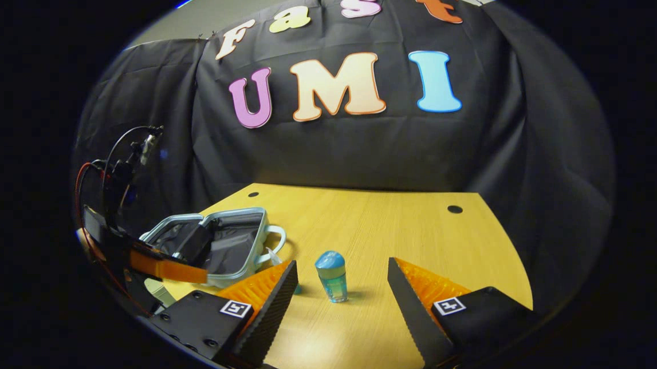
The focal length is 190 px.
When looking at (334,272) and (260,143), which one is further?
(260,143)

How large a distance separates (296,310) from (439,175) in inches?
27.81

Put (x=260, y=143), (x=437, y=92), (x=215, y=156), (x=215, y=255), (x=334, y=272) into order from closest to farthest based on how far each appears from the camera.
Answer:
1. (x=334, y=272)
2. (x=215, y=255)
3. (x=437, y=92)
4. (x=260, y=143)
5. (x=215, y=156)

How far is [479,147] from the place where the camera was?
549mm

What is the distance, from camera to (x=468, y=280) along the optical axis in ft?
0.846

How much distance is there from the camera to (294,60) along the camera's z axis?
64.2 centimetres

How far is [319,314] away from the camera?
273 millimetres

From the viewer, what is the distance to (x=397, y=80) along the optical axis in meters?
0.565

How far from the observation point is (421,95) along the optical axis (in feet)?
1.816

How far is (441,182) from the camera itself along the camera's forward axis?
25.50 inches

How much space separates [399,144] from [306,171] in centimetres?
42.5

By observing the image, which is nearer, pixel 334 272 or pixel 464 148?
pixel 334 272

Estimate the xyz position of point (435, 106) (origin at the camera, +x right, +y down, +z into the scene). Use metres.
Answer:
(0.397, -0.337, 0.550)

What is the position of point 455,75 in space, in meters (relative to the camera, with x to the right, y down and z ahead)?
(0.497, -0.506, 0.475)

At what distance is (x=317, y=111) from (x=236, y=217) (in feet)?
1.802

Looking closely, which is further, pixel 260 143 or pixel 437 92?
pixel 260 143

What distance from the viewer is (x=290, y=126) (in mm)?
750

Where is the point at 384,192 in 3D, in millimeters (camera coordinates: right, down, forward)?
(228, 38, 728)

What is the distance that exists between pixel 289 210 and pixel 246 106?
0.610m

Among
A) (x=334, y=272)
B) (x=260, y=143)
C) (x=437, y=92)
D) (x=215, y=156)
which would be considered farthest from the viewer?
(x=215, y=156)

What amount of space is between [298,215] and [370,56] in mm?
773

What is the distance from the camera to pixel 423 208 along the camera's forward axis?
1.881ft

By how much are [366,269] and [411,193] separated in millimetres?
446
